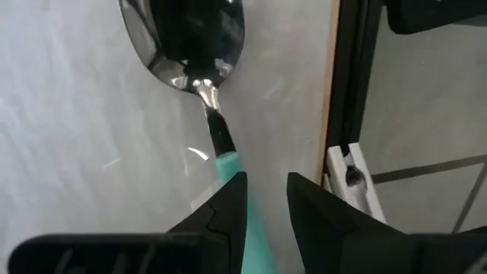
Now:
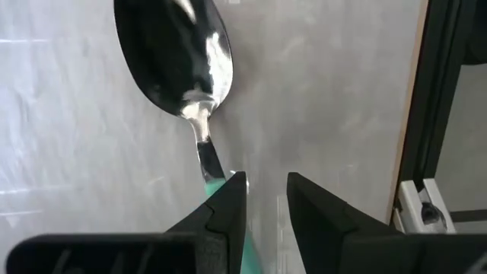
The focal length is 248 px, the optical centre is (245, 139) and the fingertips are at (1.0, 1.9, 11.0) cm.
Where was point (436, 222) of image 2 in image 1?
[359, 184]
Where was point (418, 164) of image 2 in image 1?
[344, 128]
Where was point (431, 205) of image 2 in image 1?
[354, 168]
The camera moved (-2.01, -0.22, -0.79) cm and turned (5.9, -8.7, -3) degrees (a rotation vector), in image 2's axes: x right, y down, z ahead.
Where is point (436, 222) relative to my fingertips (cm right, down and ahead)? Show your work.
Same point in image 1: (359, 184)
Lens distortion: small
With the camera's turn undone = (359, 184) rotated by (-5.9, 8.7, 3) degrees = (409, 224)
Disparity in x = 409 - 436 = -27 px
Pixels from centre = 409 - 245 = 164 px
Depth = (focal length · move right - pixels from centre · move ahead) / disparity = (248 · (-2.01) - 164 · (-0.79)) / (-27) = (-498.48 - (-129.56)) / (-27) = -368.92 / (-27) = 13.7 cm
Right of the camera = (x - centre x) · depth / focal length = (436 - 245) · 13.7 / 248 = 10.6 cm
Down from the camera = (y - centre y) · depth / focal length = (222 - 139) · 13.7 / 248 = 4.6 cm
From the fingertips = (right, down, depth) - fingertips = (10.6, 4.6, 13.7) - (1.0, 1.9, 11.0) = (9.6, 2.7, 2.7) cm
Between the fingers? no
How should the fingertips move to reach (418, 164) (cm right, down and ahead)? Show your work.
Same point in image 1: (344, 128)
Lens distortion: small, but the point shifts too little to triangulate reliably
Depth ≈ 12.9 cm
Right of the camera = (x - centre x) · depth / focal length = (418 - 245) · 12.9 / 248 = 9.0 cm
Down from the camera = (y - centre y) · depth / focal length = (164 - 139) · 12.9 / 248 = 1.3 cm
From the fingertips = (right, down, depth) - fingertips = (9.0, 1.3, 12.9) - (1.0, 1.9, 11.0) = (8.0, -0.6, 1.9) cm
Between the fingers? no
